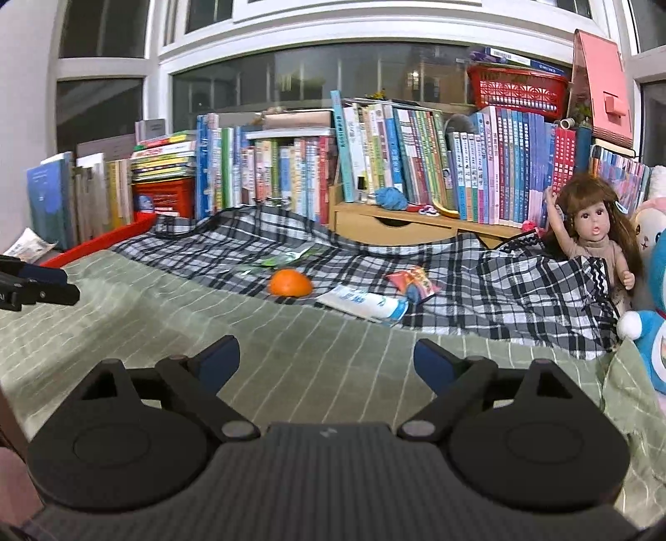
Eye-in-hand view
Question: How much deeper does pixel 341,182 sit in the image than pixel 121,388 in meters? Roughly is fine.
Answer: Looks like 0.58 meters.

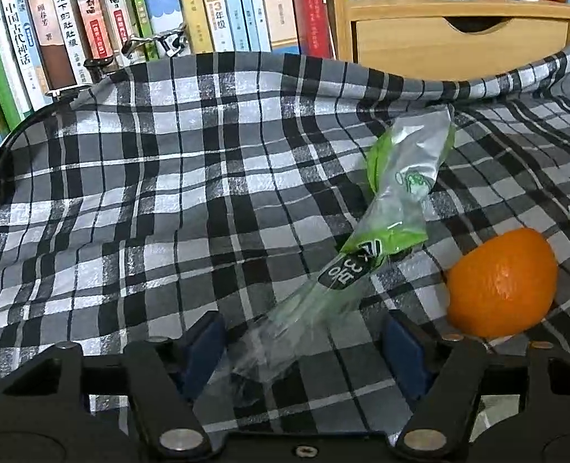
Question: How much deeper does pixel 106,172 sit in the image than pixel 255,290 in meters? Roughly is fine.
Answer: Looks like 0.10 meters.

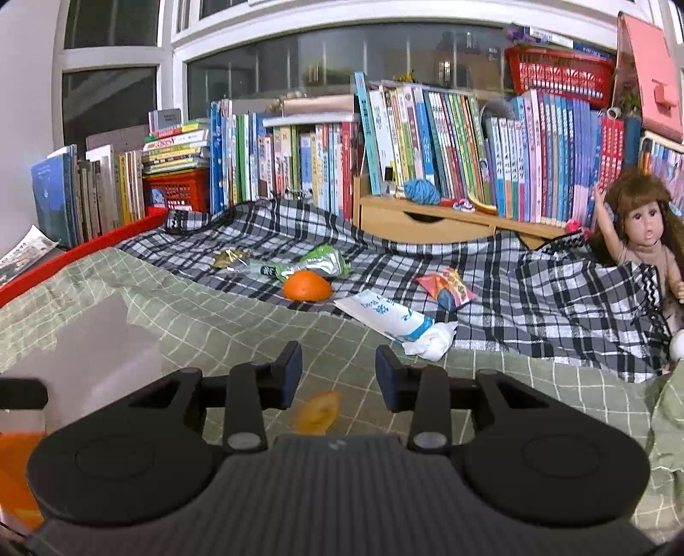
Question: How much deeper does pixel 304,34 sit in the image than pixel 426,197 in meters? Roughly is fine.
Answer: Looks like 0.20 meters.

